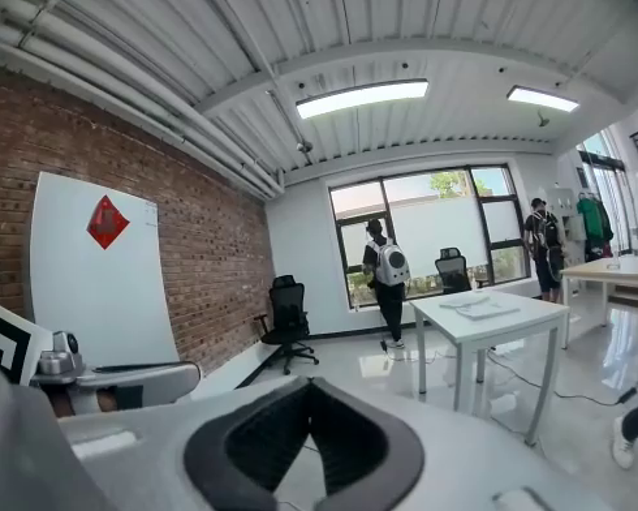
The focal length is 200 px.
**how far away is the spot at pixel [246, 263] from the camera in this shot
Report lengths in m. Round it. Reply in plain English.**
I'd say 2.5m.

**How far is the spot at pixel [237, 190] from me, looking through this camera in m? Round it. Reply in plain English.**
The spot at pixel [237, 190] sits about 2.6m away.

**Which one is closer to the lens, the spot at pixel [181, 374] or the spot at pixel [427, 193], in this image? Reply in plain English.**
Going with the spot at pixel [181, 374].

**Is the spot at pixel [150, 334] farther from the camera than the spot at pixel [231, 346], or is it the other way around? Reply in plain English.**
The spot at pixel [231, 346] is further away.

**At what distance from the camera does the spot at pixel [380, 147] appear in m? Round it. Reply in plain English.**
Maybe 2.9m.

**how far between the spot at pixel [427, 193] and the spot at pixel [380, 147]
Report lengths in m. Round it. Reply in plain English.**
Close to 1.1m.

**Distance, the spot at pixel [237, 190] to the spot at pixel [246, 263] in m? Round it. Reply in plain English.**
Looks like 1.0m.

